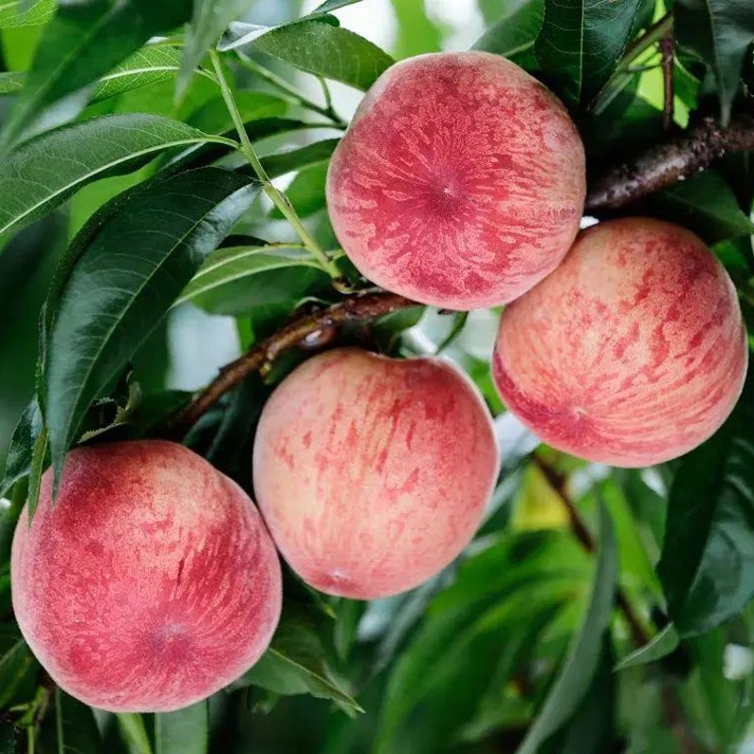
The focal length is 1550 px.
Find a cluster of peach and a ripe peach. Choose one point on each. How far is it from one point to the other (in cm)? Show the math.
Cluster of peach: pixel (380, 420), depth ≈ 46.2 cm
Ripe peach: pixel (145, 579), depth ≈ 42.4 cm
Difference in the image plane ≈ 7.7 cm
Depth difference = 46.2 − 42.4 = 3.8 cm
Total distance = √(difference in the image plane² + depth difference²) = √(7.7² + 3.8²) = 8.6 cm
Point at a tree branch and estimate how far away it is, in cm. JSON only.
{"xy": [288, 341], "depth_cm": 48.0}
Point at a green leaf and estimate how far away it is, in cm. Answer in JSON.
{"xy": [132, 286], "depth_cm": 38.8}
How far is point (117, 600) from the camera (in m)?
0.422
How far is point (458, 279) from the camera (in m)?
0.422
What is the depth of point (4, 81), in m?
0.427
